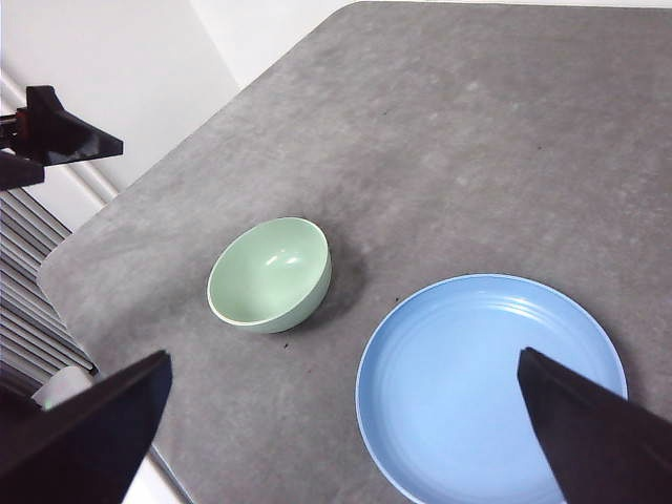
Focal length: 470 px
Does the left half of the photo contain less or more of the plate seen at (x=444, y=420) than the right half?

less

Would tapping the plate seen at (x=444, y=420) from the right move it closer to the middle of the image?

yes

